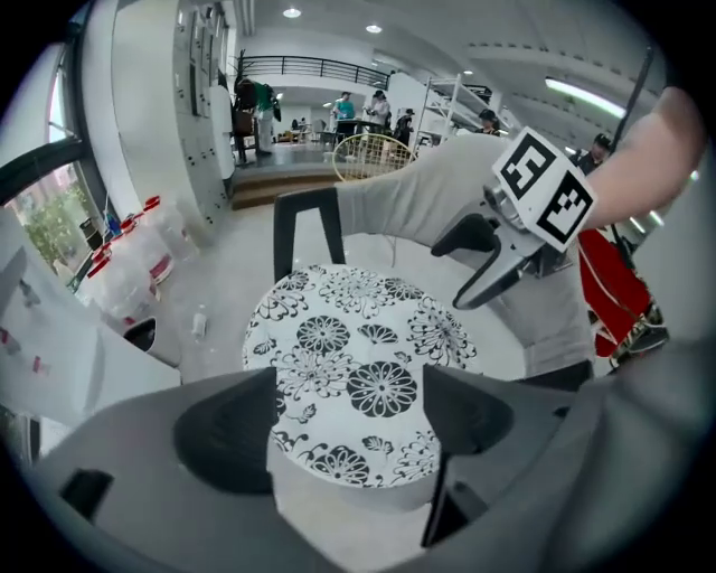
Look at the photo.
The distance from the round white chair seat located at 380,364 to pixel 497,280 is nineteen centimetres.
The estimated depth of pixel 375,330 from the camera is twenty-nine centimetres.
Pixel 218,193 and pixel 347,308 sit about one hundred eighty centimetres from each other.
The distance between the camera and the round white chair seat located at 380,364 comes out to twenty-four centimetres.
